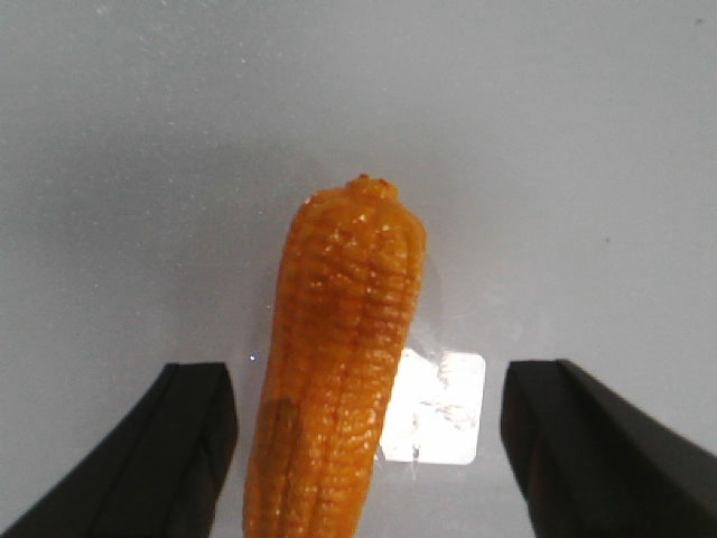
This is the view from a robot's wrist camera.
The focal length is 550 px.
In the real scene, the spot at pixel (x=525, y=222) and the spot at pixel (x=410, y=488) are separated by 10 centimetres, point to point.
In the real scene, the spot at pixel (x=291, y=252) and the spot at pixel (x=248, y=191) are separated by 5 centimetres, point to point.
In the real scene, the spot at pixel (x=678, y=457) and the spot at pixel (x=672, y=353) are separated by 14 centimetres, point to point.
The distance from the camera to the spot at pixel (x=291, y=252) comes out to 15 centimetres.
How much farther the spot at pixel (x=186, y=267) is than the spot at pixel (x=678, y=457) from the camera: 11 centimetres.
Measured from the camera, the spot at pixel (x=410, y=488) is 20 centimetres away.
